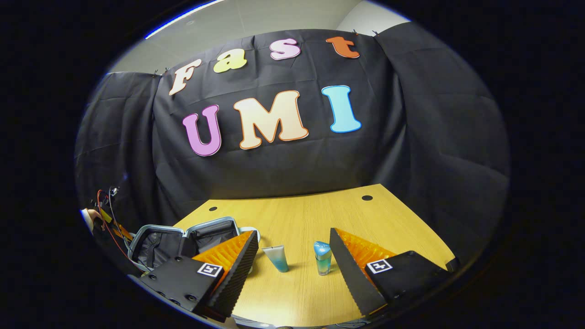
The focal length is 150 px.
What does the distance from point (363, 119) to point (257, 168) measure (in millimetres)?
657

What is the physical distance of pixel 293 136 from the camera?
732 mm

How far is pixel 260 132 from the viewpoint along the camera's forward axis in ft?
2.400

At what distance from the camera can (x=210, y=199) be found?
2.907 ft

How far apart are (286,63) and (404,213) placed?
105.2 centimetres

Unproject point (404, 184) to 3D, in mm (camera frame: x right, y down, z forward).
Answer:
(744, 109, 757)

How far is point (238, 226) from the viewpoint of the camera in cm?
58.4

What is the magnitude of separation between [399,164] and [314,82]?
0.744 metres

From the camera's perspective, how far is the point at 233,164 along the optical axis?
783mm

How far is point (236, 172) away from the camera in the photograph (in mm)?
800

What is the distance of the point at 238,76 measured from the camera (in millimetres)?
655

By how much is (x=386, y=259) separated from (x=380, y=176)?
2.766ft

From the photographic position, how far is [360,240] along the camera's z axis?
10.9cm

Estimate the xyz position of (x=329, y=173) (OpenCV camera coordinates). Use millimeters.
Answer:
(198, 21, 769)

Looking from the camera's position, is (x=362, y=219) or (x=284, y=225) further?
(x=284, y=225)

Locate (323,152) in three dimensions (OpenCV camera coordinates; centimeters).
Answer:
(16.2, -10.0, 74.1)

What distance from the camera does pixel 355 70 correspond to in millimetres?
619

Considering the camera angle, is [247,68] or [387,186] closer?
[247,68]

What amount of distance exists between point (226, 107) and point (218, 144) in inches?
9.67

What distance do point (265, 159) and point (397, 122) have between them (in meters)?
0.815

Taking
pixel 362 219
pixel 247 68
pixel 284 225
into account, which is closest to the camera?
pixel 362 219

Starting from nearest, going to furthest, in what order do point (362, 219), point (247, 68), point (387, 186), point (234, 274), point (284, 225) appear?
point (234, 274)
point (362, 219)
point (284, 225)
point (247, 68)
point (387, 186)
